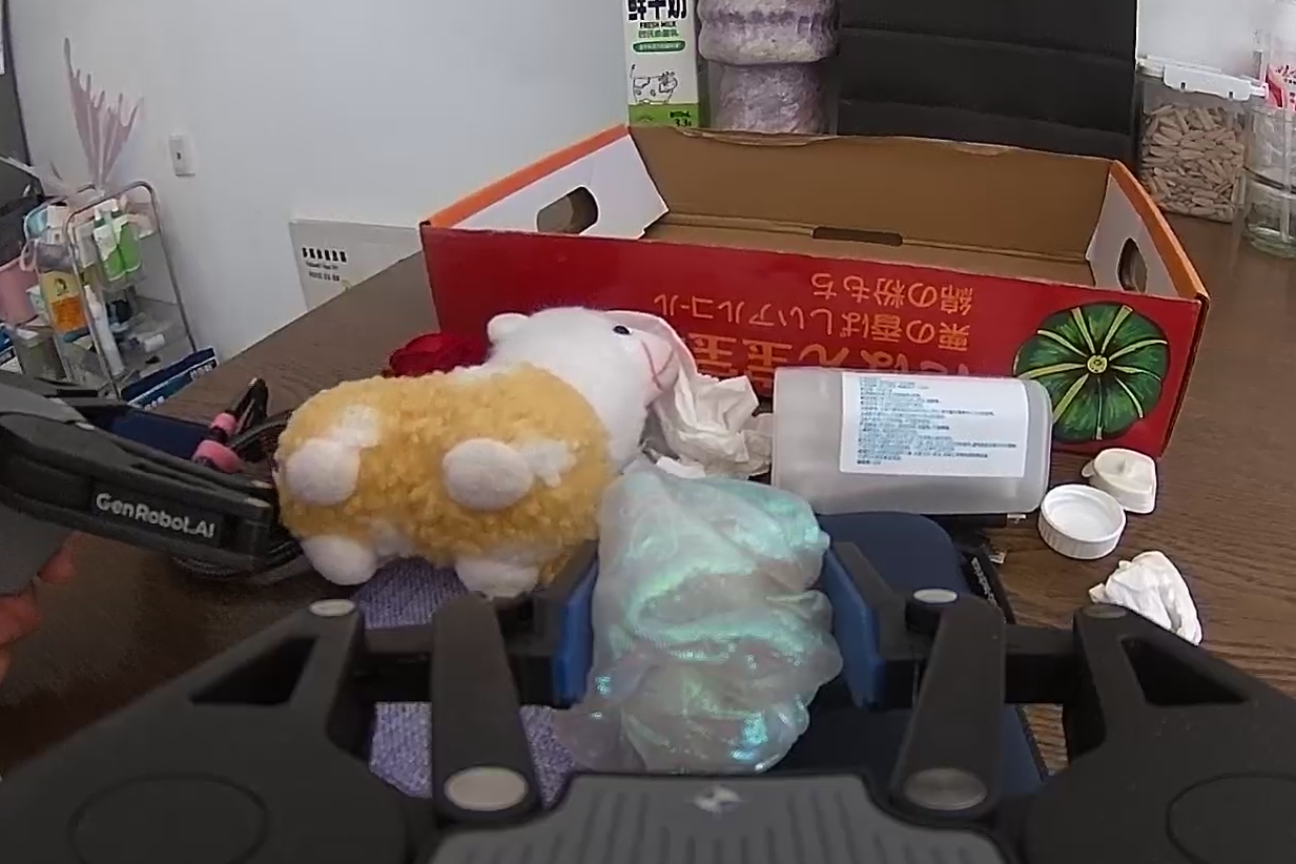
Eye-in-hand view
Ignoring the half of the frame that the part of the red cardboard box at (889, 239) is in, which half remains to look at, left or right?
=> left
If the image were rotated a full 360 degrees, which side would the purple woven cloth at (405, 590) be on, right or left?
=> left
